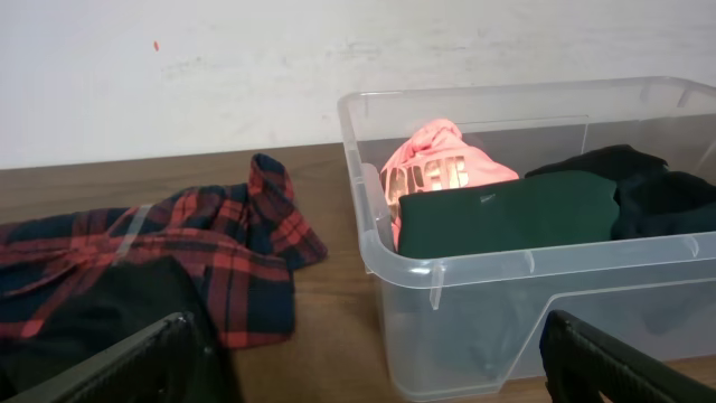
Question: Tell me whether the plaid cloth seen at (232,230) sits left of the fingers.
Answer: Yes.

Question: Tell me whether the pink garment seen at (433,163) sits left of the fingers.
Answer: No.

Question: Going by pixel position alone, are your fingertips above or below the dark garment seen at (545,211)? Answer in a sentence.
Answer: In the picture, the fingertips are below the dark garment seen at (545,211).

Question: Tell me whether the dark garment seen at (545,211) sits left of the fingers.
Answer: No.

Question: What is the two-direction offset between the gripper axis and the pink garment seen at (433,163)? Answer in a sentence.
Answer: To line the gripper up with the pink garment seen at (433,163) in its own frame, it should move 7.3 centimetres right and 5.5 centimetres down.

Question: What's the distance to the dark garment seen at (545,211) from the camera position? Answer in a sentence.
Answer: The camera is 27.7 centimetres from the dark garment seen at (545,211).

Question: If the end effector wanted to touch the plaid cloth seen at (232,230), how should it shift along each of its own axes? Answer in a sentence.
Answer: In the end effector's own frame, reaching the plaid cloth seen at (232,230) takes a move of 11.9 centimetres left, 9.9 centimetres down and 22.0 centimetres forward.

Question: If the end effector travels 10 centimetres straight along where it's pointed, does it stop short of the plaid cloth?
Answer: Yes.

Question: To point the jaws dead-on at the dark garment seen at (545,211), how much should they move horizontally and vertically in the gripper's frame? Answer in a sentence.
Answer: To line the gripper up with the dark garment seen at (545,211) in its own frame, it should move 14.1 centimetres right and 5.5 centimetres down.

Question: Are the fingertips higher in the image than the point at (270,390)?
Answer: Yes.

